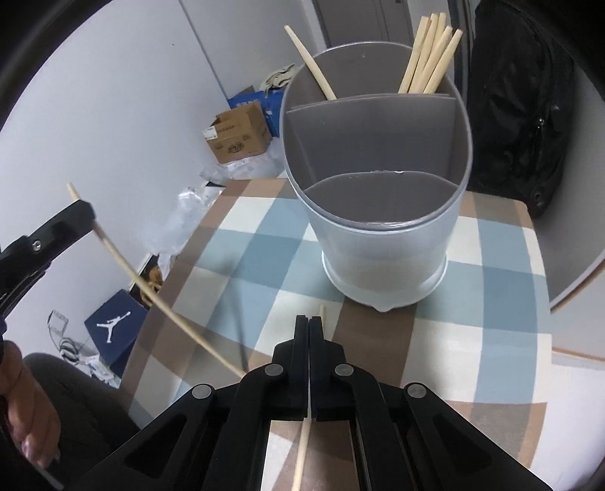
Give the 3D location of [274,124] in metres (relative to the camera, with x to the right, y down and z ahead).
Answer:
(-0.178, -0.718, 1.052)

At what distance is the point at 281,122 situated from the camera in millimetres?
122

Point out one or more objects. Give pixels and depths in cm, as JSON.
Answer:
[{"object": "checked tablecloth", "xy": [492, 264], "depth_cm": 17.4}]

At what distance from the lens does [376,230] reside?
0.354ft

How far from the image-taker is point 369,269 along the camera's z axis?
0.140 metres

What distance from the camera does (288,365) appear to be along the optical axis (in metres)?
0.085

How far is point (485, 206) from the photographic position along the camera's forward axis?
21.1 cm

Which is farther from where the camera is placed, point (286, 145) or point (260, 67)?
point (260, 67)

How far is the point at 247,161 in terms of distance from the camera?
3.211 feet

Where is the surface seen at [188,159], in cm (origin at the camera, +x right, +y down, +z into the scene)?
(-57.2, -48.8, 93.2)

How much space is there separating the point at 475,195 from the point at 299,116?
23.2cm

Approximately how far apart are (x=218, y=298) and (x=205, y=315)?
0.078 ft

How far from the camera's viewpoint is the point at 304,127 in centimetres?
13.0

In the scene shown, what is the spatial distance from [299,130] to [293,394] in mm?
142

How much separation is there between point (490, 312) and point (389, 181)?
0.147 meters

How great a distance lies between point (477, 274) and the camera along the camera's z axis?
6.87 inches

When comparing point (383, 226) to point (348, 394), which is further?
point (383, 226)

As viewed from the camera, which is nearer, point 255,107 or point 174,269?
point 174,269
